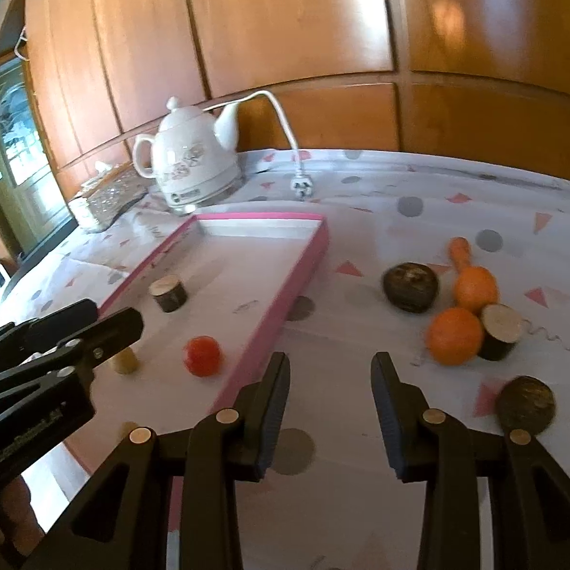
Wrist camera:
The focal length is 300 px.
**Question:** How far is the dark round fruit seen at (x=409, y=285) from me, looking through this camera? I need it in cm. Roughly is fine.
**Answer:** 22 cm.

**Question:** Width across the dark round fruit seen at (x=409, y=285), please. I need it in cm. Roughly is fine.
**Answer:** 5 cm.

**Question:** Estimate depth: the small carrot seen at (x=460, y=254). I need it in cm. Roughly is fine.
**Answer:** 26 cm.

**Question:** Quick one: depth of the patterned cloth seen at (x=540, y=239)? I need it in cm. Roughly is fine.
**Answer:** 27 cm.

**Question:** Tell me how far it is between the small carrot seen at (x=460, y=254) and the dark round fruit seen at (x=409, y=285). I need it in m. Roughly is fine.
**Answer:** 0.08 m.

